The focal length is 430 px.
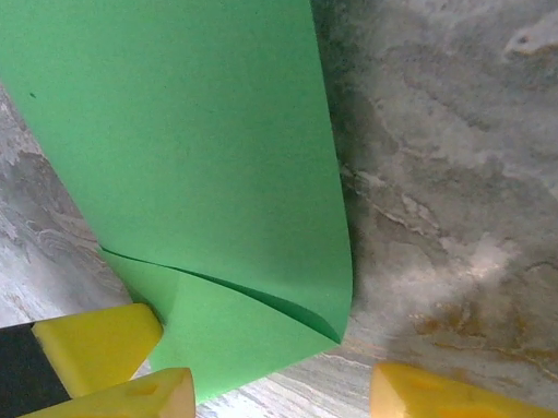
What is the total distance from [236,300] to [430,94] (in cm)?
7.4

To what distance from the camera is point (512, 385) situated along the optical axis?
77mm

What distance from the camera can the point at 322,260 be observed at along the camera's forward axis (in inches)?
3.55

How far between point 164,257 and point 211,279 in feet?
0.06

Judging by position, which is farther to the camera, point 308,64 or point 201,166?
point 201,166

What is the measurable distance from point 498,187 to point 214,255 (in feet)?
0.23

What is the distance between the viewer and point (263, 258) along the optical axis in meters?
0.10

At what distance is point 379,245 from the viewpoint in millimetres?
81

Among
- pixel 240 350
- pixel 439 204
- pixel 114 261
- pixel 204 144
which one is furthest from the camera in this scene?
pixel 114 261

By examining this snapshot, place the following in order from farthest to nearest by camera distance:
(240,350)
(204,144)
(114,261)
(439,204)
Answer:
(114,261), (240,350), (204,144), (439,204)

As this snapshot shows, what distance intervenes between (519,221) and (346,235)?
3.1cm

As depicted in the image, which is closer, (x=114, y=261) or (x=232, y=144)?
(x=232, y=144)

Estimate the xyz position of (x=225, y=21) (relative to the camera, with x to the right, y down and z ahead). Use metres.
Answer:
(-0.009, -0.033, 0.076)

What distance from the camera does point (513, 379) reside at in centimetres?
7.6

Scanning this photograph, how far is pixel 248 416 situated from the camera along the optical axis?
0.489ft

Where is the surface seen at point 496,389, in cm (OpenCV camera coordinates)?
(4.1, 3.4, 7.9)

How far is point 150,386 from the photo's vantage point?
0.08 metres

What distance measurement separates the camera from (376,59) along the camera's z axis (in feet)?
0.22

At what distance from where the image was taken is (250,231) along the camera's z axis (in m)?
0.10

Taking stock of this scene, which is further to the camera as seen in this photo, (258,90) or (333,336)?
(333,336)

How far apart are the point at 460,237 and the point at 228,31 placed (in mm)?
53

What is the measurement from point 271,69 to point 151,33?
0.095 feet

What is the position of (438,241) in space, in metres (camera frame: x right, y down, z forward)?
(0.027, 0.006, 0.073)
